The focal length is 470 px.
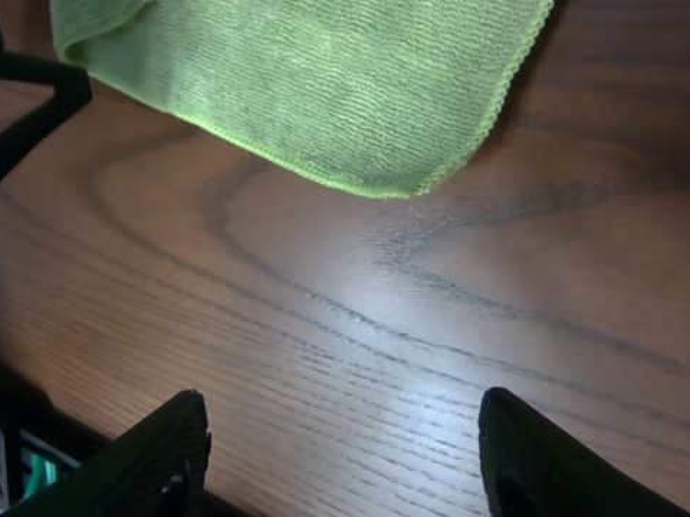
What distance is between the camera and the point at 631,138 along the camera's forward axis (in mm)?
144

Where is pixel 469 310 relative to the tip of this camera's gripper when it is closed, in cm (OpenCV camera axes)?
(4.9, -1.5, 8.1)

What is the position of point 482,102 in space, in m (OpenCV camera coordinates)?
(0.047, -0.053, 0.159)

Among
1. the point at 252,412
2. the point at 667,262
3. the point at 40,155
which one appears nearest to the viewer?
the point at 667,262

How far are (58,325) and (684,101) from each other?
13.40 inches

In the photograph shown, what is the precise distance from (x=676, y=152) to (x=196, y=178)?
7.54 inches

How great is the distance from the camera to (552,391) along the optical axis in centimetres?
16.7

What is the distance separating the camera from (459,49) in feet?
0.52

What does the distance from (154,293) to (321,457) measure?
12.3 centimetres

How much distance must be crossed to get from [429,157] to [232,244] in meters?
0.10

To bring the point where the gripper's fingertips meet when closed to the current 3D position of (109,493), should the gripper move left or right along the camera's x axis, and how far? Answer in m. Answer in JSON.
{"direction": "left", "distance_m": 0.029}

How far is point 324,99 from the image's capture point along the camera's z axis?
0.19 m

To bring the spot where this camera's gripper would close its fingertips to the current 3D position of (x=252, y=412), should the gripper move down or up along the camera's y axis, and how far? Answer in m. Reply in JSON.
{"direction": "down", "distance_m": 0.043}

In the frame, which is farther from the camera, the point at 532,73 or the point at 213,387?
the point at 213,387

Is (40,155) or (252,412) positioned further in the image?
(40,155)

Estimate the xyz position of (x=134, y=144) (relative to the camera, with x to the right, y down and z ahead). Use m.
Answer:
(-0.110, -0.060, 0.240)

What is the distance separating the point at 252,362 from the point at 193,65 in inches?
5.63

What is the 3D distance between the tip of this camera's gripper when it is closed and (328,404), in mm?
122

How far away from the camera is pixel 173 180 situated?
0.23m

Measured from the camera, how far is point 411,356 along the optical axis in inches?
7.47

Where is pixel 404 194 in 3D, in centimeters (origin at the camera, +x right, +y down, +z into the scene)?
(2.2, -2.4, 17.4)

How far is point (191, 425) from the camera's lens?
0.293 ft

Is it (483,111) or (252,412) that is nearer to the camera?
(483,111)

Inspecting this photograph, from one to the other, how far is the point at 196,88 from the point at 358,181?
9.3 cm

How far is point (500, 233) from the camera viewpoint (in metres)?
0.17

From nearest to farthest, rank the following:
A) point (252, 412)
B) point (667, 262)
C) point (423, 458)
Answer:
point (667, 262) < point (423, 458) < point (252, 412)

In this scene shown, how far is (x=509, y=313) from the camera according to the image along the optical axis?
0.17 metres
